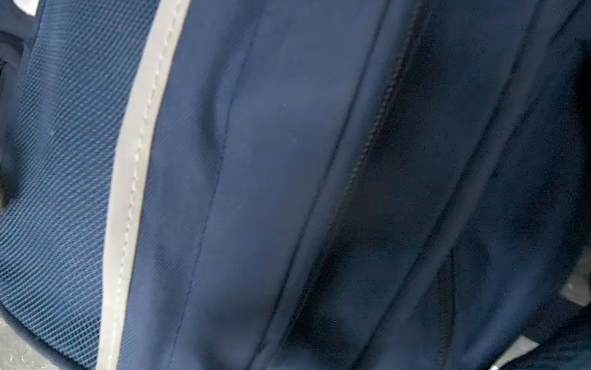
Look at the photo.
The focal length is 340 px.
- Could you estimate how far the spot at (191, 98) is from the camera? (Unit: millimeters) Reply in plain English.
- The spot at (191, 98) has a depth from the camera of 84 millimeters.
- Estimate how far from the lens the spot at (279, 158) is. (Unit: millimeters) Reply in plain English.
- The spot at (279, 158) has a depth from the camera of 85 millimeters.
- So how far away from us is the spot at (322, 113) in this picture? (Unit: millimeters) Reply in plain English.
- The distance from the camera to the spot at (322, 113) comes out to 83 millimeters.
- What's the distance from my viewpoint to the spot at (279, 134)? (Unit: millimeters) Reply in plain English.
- The spot at (279, 134) lies at roughly 84 millimeters from the camera.
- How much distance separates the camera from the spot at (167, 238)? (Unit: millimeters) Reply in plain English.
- The spot at (167, 238) lies at roughly 88 millimeters from the camera.
